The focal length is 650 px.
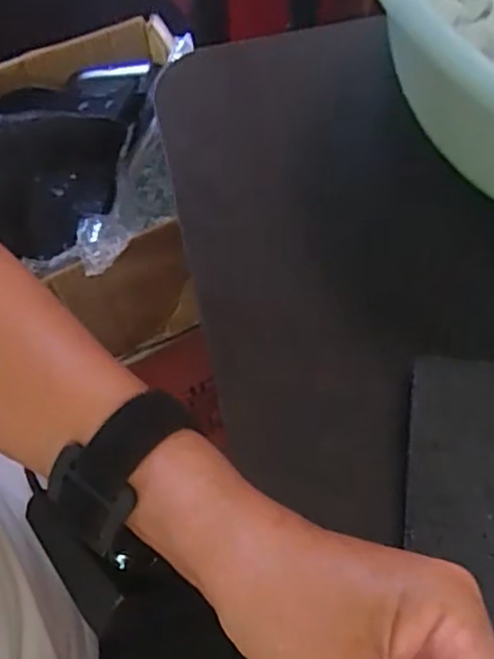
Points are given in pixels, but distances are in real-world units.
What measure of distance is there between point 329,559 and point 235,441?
0.082 metres

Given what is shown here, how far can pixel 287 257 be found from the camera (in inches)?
12.78

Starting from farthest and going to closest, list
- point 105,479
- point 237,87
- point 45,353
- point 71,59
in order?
point 71,59 → point 237,87 → point 45,353 → point 105,479

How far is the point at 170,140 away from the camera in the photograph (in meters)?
0.353

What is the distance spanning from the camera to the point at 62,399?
0.244m

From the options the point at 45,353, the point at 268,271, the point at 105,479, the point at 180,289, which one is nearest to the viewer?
the point at 105,479

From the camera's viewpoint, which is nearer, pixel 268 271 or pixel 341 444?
pixel 341 444

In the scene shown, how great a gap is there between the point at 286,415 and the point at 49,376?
3.96 inches

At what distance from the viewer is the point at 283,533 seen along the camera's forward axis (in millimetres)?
209

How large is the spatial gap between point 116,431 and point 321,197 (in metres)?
0.168

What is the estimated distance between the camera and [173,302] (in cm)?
55.8

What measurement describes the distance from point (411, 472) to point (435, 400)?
0.105 ft

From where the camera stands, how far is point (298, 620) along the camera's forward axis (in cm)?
18.8

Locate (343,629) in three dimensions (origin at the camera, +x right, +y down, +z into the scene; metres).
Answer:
(0.030, 0.092, 0.185)

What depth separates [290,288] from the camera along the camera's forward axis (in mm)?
317

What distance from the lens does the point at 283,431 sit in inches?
10.86

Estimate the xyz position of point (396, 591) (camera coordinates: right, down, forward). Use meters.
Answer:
(0.048, 0.083, 0.193)

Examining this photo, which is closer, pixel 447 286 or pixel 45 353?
pixel 45 353

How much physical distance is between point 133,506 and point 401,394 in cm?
12.6

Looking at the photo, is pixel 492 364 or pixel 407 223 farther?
pixel 407 223

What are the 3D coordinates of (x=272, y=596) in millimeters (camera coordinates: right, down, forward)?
(8, 85, 193)

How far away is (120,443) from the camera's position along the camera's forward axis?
0.748 feet

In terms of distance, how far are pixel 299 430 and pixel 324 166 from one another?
0.457 ft
